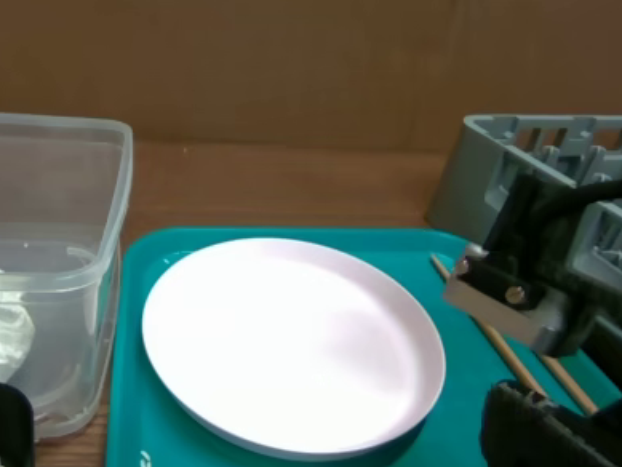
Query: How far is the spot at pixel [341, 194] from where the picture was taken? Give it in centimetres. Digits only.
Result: 54.5
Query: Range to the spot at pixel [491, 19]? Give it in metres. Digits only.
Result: 0.602
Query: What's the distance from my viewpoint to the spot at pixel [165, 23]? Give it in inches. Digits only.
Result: 20.6
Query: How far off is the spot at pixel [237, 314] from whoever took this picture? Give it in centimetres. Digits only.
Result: 34.9
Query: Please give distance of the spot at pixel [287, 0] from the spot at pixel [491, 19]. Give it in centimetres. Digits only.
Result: 23.3
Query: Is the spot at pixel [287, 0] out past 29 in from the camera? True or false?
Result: false
